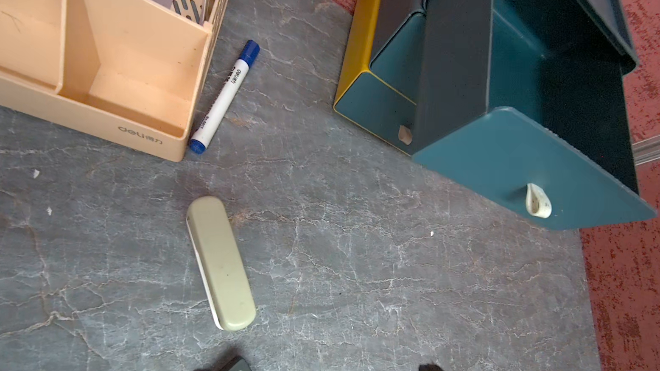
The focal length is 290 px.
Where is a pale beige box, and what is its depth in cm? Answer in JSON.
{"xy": [32, 59], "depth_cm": 20.7}
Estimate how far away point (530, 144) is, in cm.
16.7
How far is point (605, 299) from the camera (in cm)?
60.9
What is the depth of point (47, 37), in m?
0.214
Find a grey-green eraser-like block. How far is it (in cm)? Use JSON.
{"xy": [224, 276], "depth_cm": 22.6}
